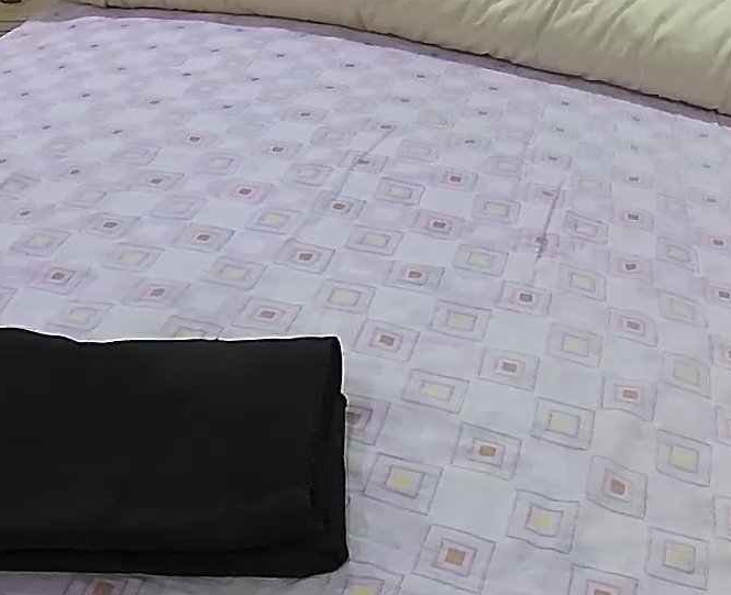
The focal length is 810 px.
**From the camera's point of view, is the point at (69, 319) more than 10 in away? Answer yes or no.**
yes

**What's the range from the camera to the point at (465, 353)? (in inches)**
approx. 19.0 in

**Report the depth value at the point at (58, 289). (in inches)**
approx. 20.4 in

**I want to know how far the point at (176, 324) is from the camera. (in inches)**
approx. 19.4 in

